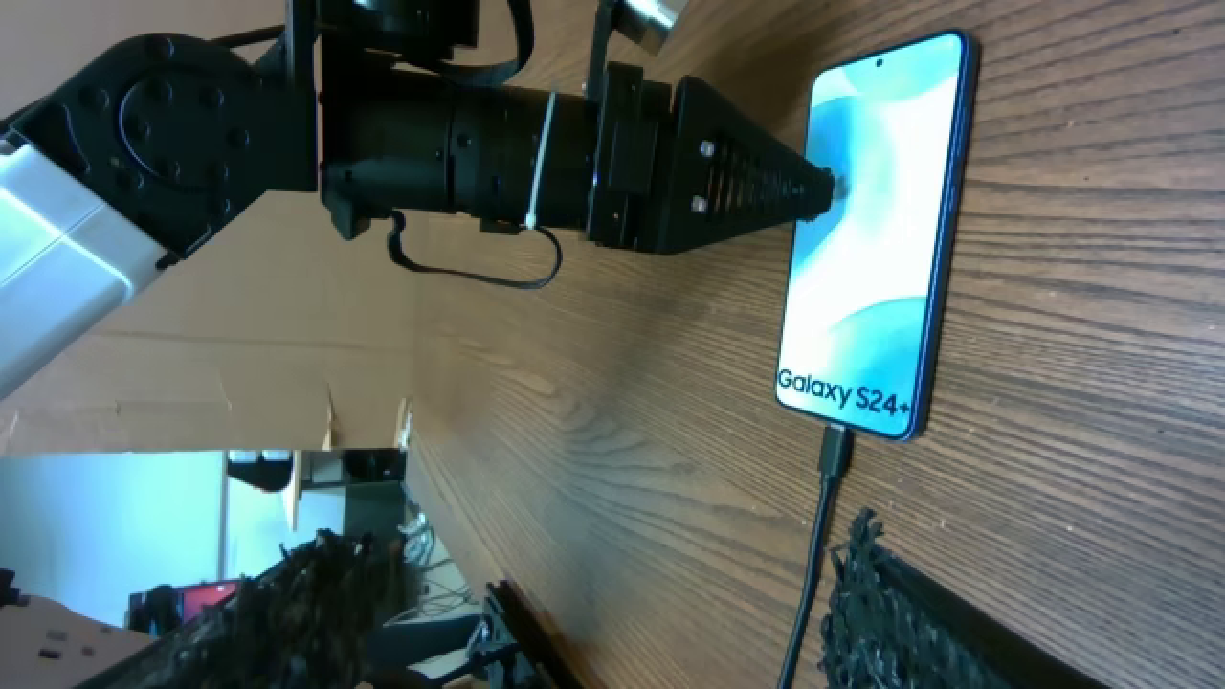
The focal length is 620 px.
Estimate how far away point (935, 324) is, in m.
0.237
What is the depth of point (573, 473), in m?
0.487
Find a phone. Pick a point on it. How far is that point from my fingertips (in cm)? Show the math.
Where the fingertips would meet: at (605, 570), depth: about 9.5 cm
Phone: at (890, 102), depth: about 25.2 cm
Ahead = object depth - fingertip depth = 25.2 - 9.5 = 15.7 cm
Right of the fingertips: about 11.6 cm
Down from the fingertips: about -13.3 cm
Straight-line distance = sqrt(ahead^2 + right^2 + down^2) = sqrt(15.7^2 + 11.6^2 + (-13.3)^2) = 23.6 cm
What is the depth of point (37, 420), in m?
0.700
